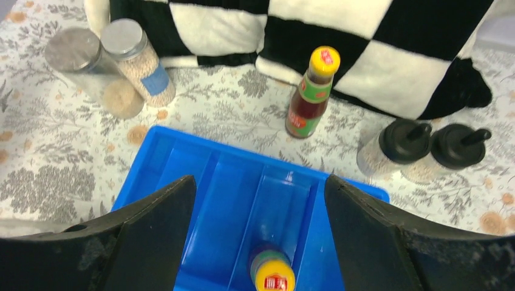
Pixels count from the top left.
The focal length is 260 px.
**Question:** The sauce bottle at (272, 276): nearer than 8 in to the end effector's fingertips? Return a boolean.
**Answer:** True

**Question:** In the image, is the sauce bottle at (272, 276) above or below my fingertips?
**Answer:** Below

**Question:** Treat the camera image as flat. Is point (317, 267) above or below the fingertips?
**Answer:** Below

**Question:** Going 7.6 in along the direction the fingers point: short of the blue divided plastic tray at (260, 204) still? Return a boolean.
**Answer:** False

